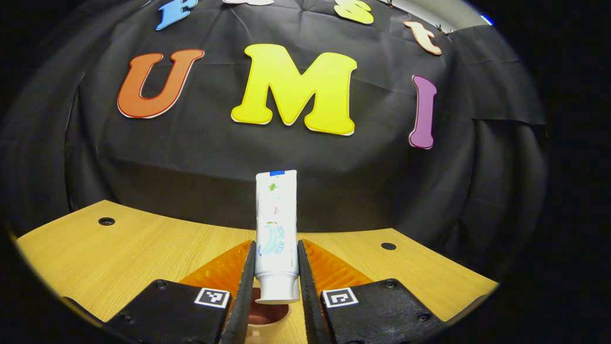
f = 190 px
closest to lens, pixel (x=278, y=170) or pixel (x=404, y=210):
pixel (x=278, y=170)
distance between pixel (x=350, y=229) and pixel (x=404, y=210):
23 cm
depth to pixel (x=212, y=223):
45 cm
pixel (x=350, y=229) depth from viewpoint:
56 cm
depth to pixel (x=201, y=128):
41 cm
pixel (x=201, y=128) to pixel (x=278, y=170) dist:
23 cm
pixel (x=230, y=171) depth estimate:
44 cm
